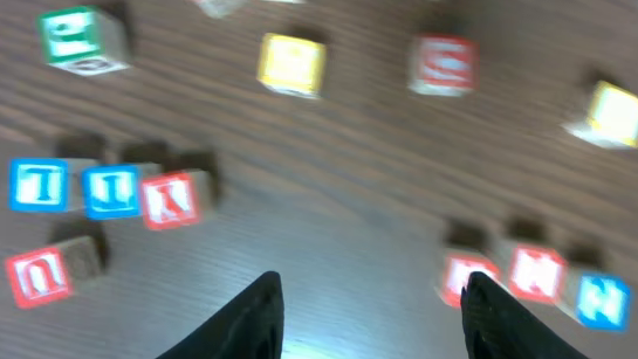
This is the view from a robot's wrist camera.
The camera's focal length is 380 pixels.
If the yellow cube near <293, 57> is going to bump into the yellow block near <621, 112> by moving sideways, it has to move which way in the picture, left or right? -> right
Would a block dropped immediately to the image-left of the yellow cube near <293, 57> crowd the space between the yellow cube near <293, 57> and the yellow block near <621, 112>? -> no
